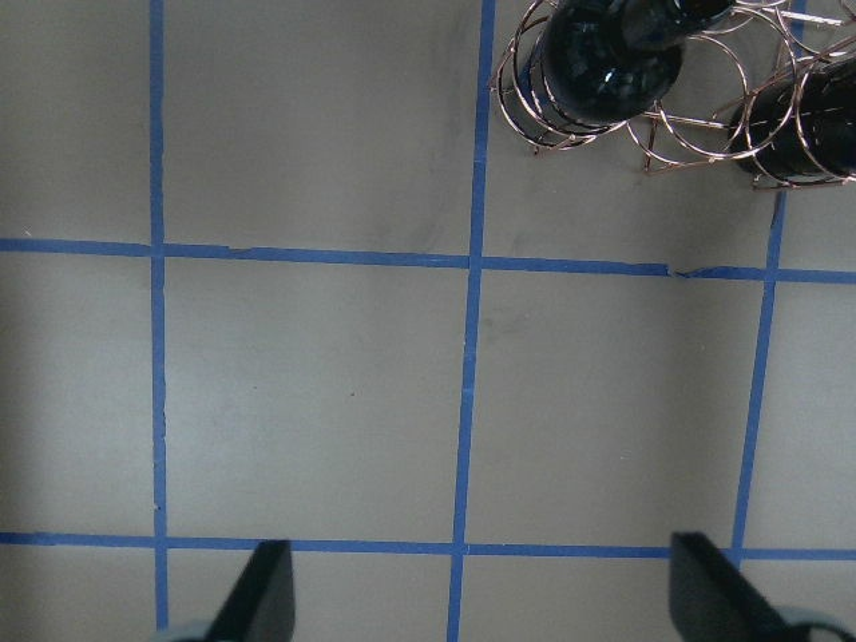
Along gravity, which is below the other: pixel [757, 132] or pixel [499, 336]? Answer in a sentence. Pixel [499, 336] is lower.
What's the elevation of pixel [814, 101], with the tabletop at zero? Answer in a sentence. It's 11.1 cm up.
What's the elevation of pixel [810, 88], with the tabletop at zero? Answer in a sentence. It's 10.6 cm up.
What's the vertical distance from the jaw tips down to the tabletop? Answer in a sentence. The drop is 33.2 cm.
